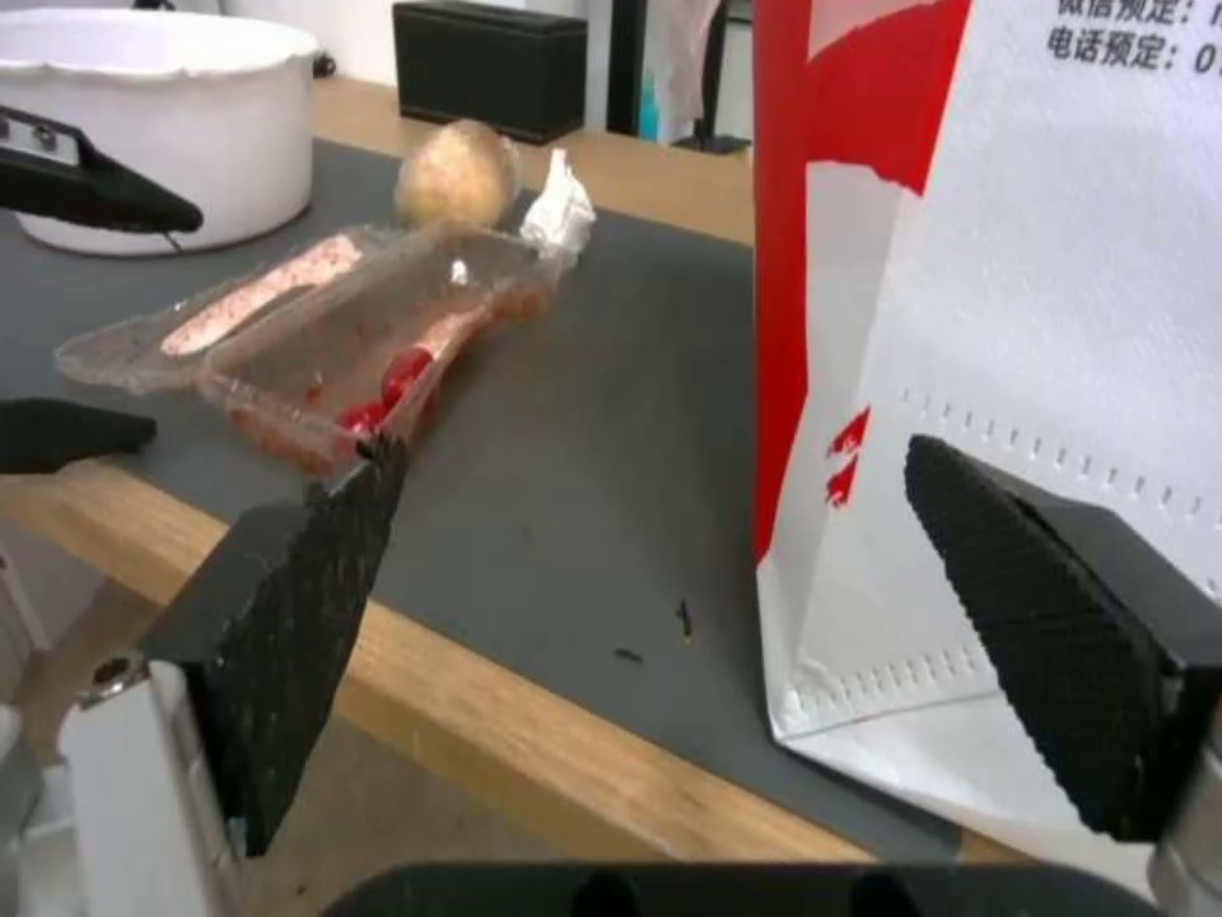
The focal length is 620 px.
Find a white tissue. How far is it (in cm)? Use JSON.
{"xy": [558, 220], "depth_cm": 44.7}
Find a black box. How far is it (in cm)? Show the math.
Pixel: (507, 68)
Opposite edges: (396, 56), (584, 84)
Size in pixels = sqrt((584 - 396)^2 + (84 - 56)^2) = 190 px
Real size: about 22.4 cm
Depth = focal length * real size / size in pixels = 620 * 22.4 / 190 = 73.1 cm
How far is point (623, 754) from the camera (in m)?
0.208
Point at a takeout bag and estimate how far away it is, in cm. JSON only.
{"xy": [990, 176], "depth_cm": 13.9}
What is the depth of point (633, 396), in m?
0.353
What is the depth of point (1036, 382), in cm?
14.6
